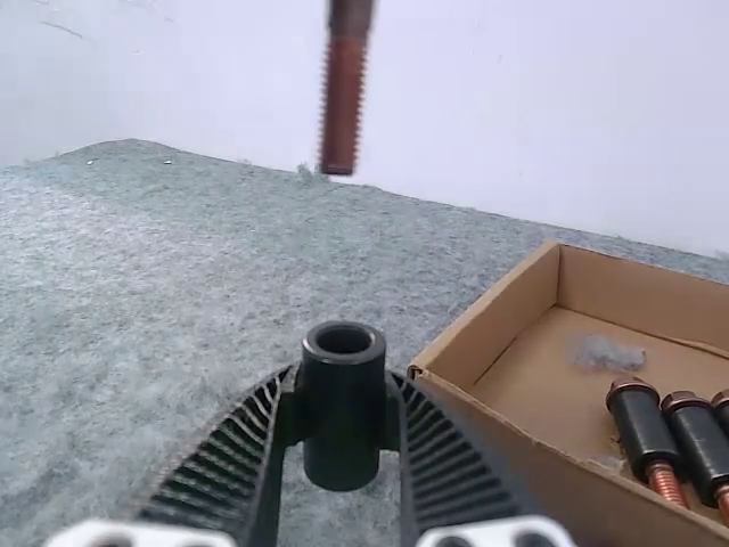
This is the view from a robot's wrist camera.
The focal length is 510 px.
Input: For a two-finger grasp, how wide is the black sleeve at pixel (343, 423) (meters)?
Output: approximately 0.019 m
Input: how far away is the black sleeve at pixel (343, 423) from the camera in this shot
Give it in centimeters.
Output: approximately 11.0 cm
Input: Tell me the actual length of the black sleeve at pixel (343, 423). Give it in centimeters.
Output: approximately 3.8 cm
